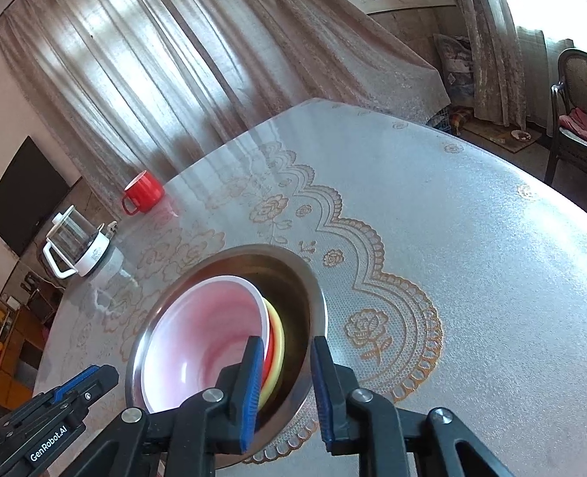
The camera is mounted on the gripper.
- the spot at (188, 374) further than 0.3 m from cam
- no
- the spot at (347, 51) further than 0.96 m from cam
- yes
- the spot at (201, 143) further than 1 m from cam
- yes
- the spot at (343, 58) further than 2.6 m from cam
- no
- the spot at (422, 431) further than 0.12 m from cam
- no
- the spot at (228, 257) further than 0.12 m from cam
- yes
